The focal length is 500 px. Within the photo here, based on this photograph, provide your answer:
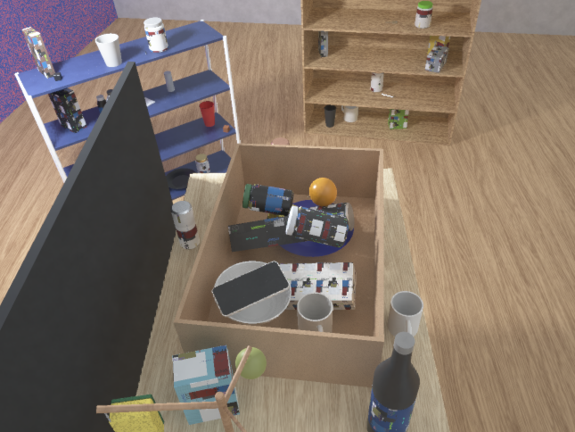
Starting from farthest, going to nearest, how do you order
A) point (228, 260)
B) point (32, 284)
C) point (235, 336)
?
point (228, 260) > point (235, 336) > point (32, 284)

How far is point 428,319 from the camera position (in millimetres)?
1936

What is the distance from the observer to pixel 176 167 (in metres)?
2.72

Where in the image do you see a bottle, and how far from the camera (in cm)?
(393,394), 81.5 cm

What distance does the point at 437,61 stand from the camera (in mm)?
2474

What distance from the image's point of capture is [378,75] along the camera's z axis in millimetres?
2716

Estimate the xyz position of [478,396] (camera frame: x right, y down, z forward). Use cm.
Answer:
(64.5, 61.1, 170.2)

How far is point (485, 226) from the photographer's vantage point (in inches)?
90.30

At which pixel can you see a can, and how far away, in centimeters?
(185, 224), 127.7 centimeters

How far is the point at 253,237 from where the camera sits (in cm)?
124.5

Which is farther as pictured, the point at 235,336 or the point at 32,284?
the point at 235,336

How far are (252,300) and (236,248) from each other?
0.24m

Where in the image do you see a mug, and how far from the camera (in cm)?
(406,307), 113.9 cm

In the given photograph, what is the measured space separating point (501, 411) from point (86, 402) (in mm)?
1324

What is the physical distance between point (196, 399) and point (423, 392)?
0.46 m

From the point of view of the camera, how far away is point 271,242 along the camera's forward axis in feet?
4.02

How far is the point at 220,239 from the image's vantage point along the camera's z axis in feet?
4.10

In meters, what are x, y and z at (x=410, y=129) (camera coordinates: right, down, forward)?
(0.694, -0.485, 2.867)

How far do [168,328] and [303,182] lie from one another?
56.2 centimetres
